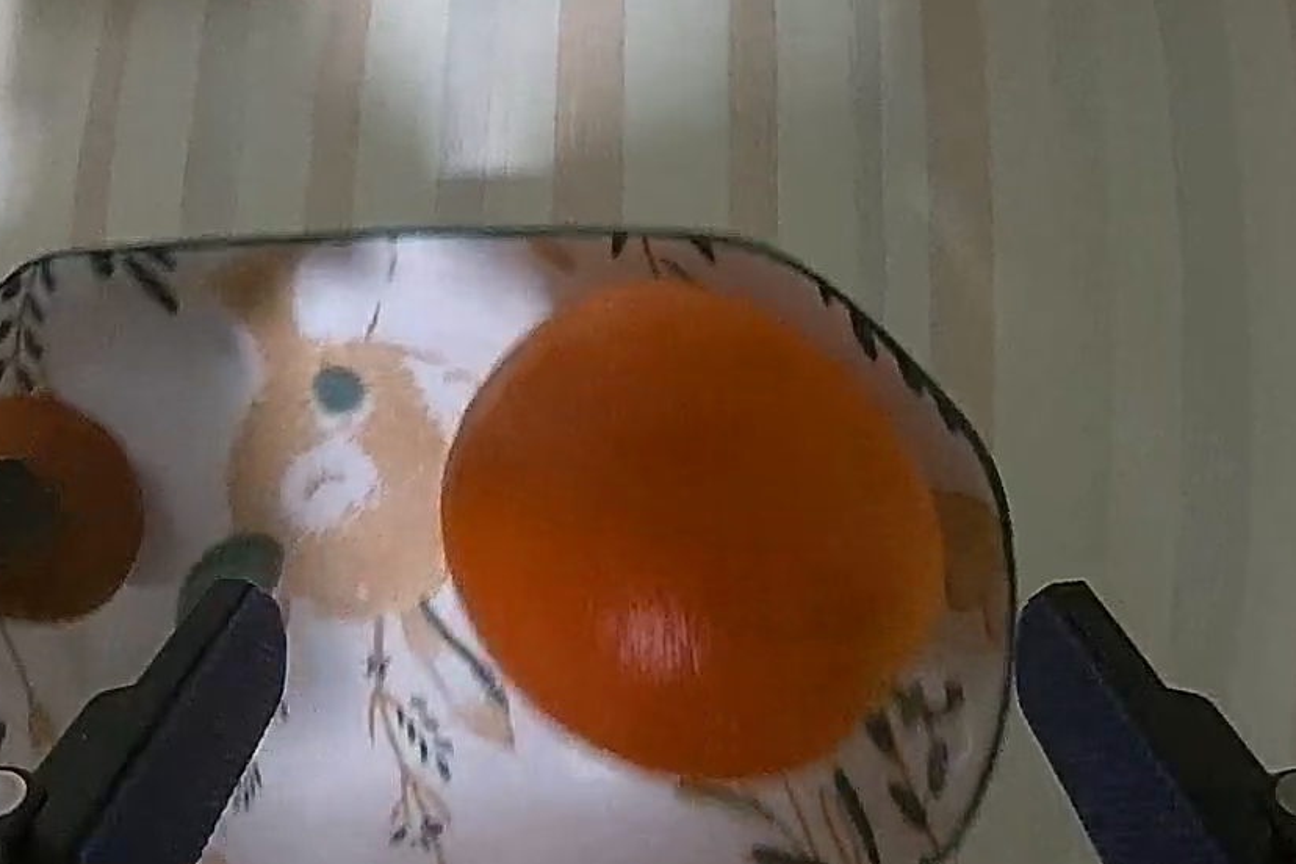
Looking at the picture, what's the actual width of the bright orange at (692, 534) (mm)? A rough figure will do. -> 76 millimetres
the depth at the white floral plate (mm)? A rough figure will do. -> 213 millimetres
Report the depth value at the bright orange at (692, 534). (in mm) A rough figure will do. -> 124 millimetres
